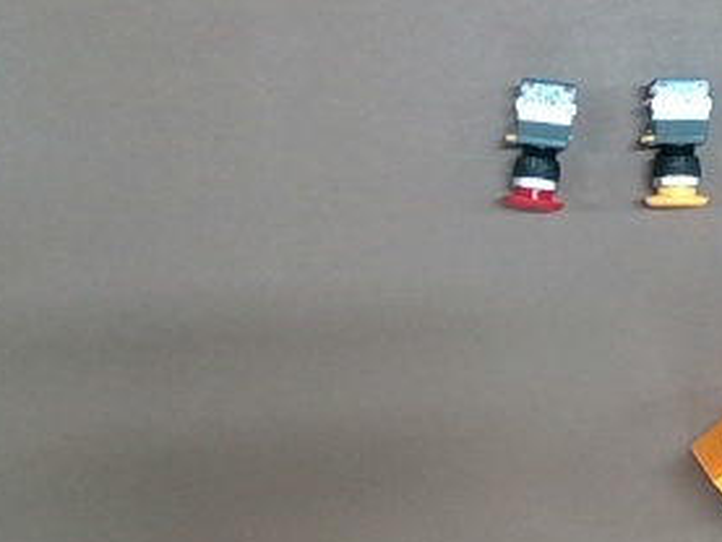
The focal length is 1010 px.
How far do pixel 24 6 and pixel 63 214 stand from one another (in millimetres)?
133

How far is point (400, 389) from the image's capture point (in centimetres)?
66.1

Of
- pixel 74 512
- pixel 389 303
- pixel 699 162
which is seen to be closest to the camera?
pixel 699 162

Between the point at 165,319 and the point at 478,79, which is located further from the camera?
the point at 165,319

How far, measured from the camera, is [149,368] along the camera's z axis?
0.681 meters

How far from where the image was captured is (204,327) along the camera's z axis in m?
0.673

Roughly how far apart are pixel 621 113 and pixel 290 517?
0.341 metres

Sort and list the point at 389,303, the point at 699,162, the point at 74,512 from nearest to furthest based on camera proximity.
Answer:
1. the point at 699,162
2. the point at 389,303
3. the point at 74,512

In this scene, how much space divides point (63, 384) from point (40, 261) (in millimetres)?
82

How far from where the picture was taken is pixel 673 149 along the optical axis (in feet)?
1.970

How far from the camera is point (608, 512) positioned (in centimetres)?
65.2

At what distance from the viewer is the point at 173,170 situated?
2.178 feet

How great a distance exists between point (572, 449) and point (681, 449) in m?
0.072

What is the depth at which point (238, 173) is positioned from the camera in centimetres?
65.9

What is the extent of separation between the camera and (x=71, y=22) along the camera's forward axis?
66.1cm

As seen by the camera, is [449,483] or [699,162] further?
[449,483]

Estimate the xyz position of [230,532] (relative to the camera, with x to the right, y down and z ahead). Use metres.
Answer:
(-0.085, 0.175, 0.688)

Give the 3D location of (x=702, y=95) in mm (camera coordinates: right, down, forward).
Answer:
(206, -106, 588)

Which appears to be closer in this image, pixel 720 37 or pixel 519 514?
pixel 720 37

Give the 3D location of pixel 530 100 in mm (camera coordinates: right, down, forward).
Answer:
(103, -103, 601)

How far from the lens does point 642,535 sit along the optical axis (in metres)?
0.651

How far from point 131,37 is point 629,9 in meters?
0.313

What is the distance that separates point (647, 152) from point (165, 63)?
0.310 meters
